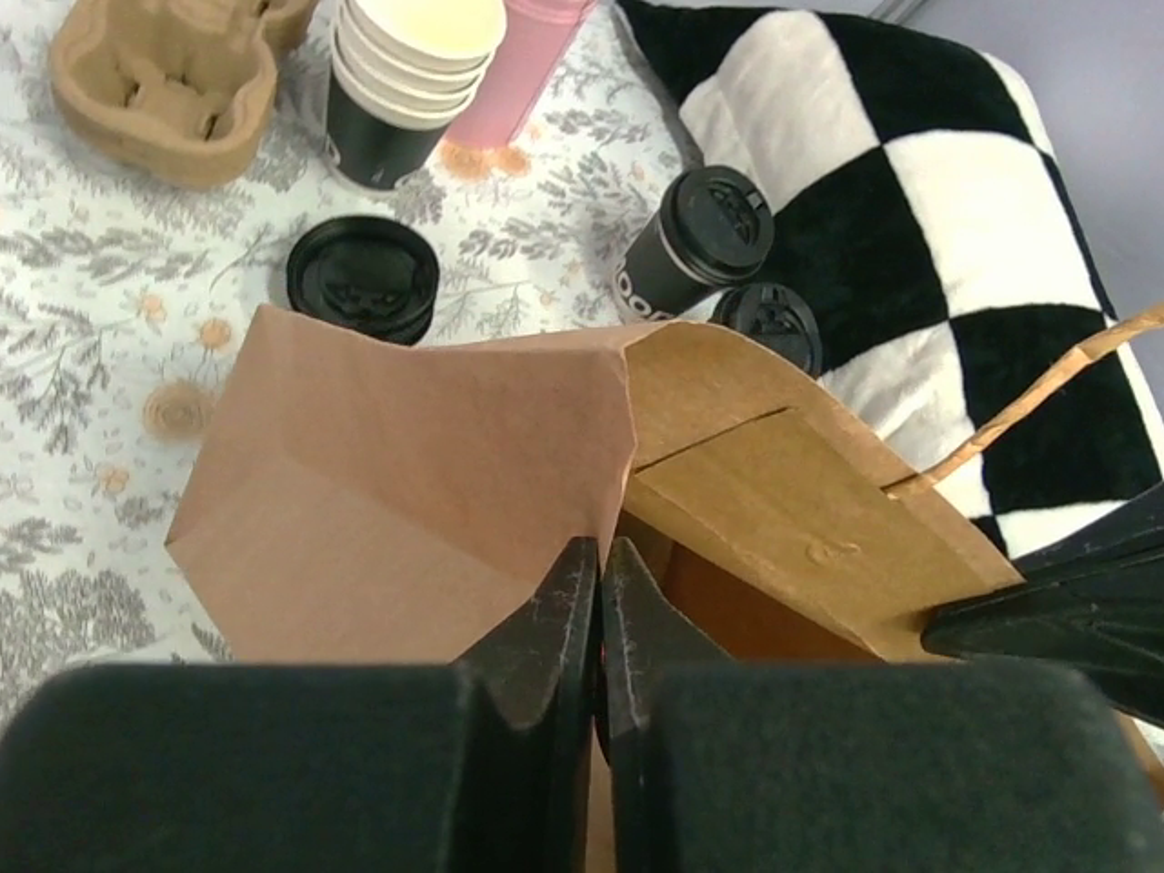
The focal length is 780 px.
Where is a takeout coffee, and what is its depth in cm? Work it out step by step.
Pixel: (699, 250)
Endpoints: (615, 276), (765, 201)
Apparent size = √((765 - 615)² + (276 - 201)²) = 168 px
Actual size ≈ 12.6 cm
Distance from the camera = focal length × actual size / apparent size = 780 × 12.6 / 168 = 58.5 cm
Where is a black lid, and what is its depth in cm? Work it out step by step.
Pixel: (362, 282)
Endpoints: (293, 249), (435, 296)
Apparent size = √((435 - 293)² + (296 - 249)²) = 150 px
Actual size ≈ 9.2 cm
Distance from the camera = focal length × actual size / apparent size = 780 × 9.2 / 150 = 47.8 cm
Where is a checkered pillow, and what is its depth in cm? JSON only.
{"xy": [875, 122], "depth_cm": 60.4}
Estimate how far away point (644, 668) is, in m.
0.082
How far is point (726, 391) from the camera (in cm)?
15.6
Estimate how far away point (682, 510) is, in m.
0.194
